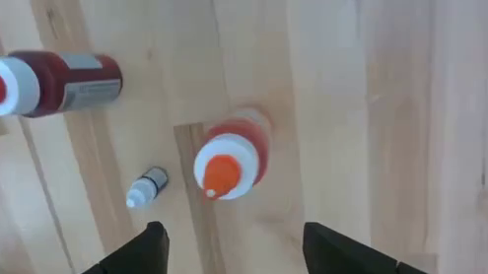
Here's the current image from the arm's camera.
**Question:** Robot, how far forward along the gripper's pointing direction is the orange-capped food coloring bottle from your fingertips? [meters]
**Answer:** approx. 0.026 m

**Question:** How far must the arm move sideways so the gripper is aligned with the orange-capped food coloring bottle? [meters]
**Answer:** left: 0.002 m

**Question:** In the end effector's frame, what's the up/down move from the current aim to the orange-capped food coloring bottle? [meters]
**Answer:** up: 0.016 m

